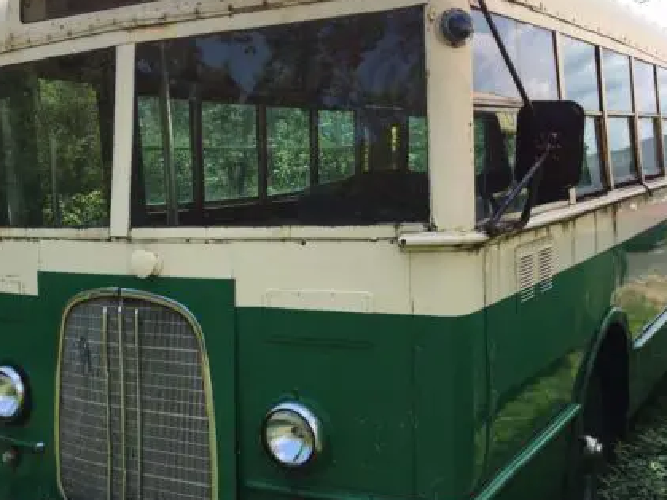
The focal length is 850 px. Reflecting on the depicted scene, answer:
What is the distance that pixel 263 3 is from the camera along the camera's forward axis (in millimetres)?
2954

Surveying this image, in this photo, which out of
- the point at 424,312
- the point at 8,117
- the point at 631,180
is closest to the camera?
the point at 424,312

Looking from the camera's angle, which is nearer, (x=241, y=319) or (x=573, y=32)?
(x=241, y=319)

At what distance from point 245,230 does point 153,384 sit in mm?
738

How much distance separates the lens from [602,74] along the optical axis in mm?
4371

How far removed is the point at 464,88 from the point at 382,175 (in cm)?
38

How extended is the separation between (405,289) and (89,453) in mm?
1572

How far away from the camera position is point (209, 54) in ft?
10.2

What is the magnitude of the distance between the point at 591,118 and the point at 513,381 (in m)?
1.63

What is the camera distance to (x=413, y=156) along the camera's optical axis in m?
2.81

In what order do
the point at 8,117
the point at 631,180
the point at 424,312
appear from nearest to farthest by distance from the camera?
the point at 424,312
the point at 8,117
the point at 631,180

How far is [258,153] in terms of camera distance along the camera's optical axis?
11.1 ft

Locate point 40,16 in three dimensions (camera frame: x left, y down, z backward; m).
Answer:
(1.22, -0.97, -3.49)

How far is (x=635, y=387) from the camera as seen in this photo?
513 cm

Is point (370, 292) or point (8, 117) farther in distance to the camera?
point (8, 117)

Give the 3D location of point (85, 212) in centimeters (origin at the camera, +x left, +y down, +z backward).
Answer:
(102, -15, -343)

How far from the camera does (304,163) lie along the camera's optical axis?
3.18m

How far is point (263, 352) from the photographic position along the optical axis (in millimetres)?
3037

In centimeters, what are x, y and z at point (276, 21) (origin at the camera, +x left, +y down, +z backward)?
(20, -79, -296)

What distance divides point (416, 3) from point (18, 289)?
2.06m

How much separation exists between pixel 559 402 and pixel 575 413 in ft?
0.77

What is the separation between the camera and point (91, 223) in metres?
3.39
